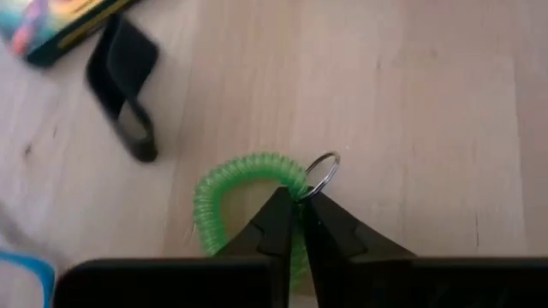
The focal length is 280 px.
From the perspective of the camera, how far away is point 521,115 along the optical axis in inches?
4.50

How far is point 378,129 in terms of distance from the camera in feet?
0.374

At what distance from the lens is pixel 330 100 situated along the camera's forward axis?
0.117m

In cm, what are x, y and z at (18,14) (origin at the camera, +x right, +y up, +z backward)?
(-11.2, 6.1, -12.2)

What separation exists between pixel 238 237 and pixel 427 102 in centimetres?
9.7

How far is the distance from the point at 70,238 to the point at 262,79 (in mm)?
100

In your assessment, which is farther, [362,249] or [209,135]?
[209,135]

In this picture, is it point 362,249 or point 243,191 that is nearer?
point 362,249

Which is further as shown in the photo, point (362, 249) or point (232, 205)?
point (232, 205)

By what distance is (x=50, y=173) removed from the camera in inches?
4.45

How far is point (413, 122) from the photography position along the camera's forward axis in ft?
0.375

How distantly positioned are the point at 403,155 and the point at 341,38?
5.7 centimetres

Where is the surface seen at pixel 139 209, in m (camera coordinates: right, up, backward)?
(-0.053, -0.022, -0.110)

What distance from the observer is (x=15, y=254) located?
10.8 centimetres

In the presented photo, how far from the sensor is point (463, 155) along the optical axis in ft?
0.366

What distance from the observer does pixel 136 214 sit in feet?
0.359

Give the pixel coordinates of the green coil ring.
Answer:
(224,198)

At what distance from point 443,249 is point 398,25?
9.5cm
